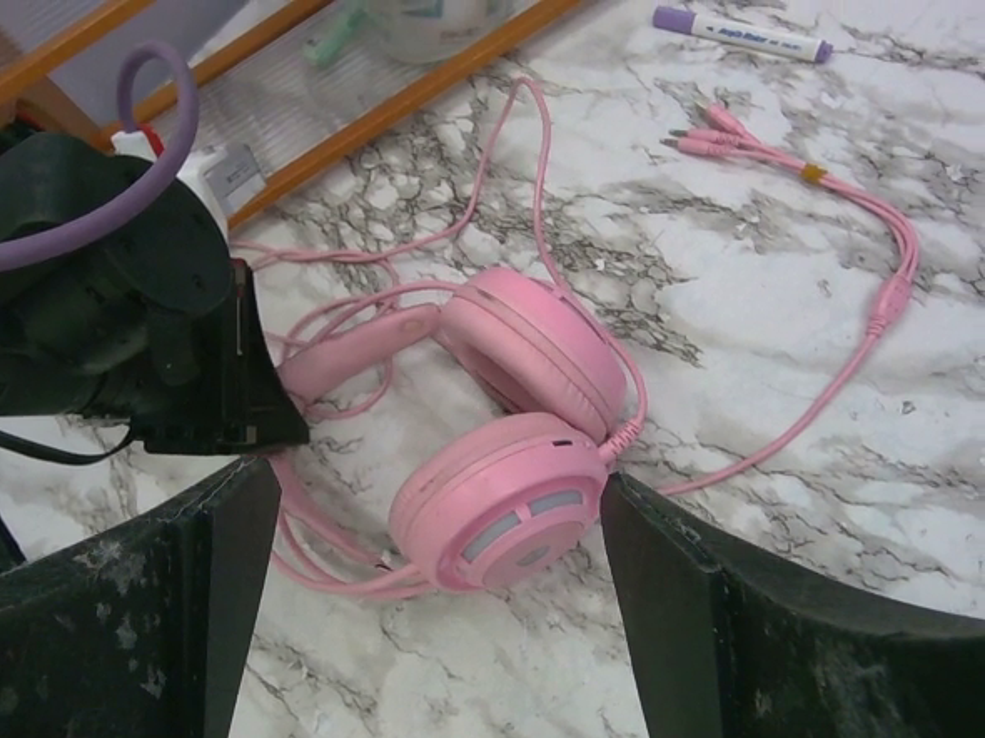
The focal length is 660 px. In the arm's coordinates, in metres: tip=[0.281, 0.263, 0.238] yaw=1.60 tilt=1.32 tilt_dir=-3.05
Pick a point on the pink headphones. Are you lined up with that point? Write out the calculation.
Pink headphones: at (505, 493)
Spot straight below the gripper: (555, 615)
Error right in the picture ~ -0.005 m
Error up in the picture ~ 0.036 m
Picture right, in the arm's axes = (cos(yaw), sin(yaw)) = (cos(1.60), sin(1.60)) = (-0.029, 1.000)
Picture up, in the arm's axes = (-sin(yaw), cos(yaw)) = (-1.000, -0.029)
Move = error right * picture right + error up * picture up = -0.005 * (-0.029, 1.000) + 0.036 * (-1.000, -0.029) = (-0.036, -0.006) m
New position = tip + move = (0.281, 0.263) + (-0.036, -0.006) = (0.245, 0.257) m
Length of the move = sqrt((-0.036)**2 + (-0.006)**2) = 0.036 m
Lined up (within 0.02 m)? 0.036 >= 0.02, so no
